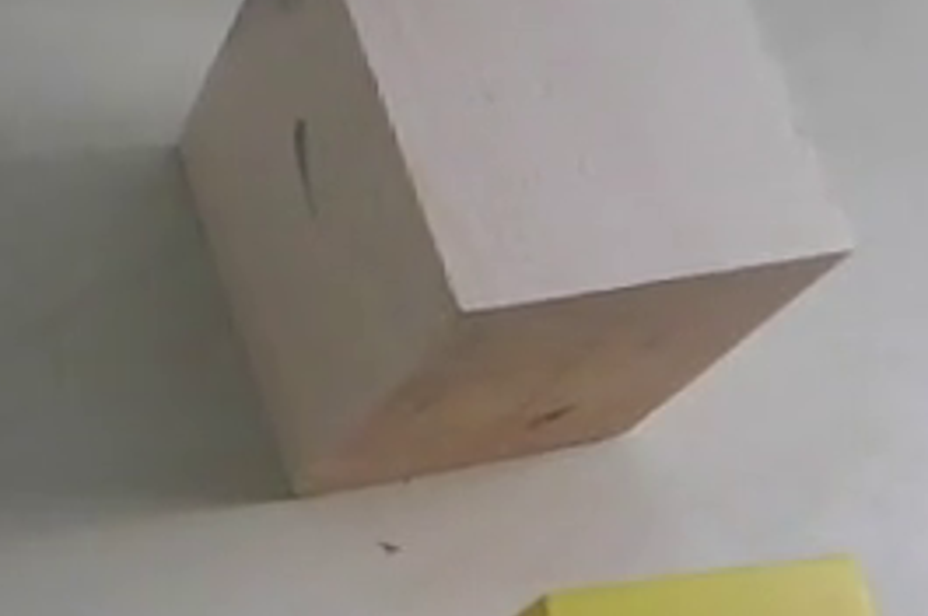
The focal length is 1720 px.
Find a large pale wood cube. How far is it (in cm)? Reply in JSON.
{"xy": [506, 173], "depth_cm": 27.2}
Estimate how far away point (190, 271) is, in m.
0.341
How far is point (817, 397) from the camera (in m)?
0.381
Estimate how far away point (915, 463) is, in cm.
38.2
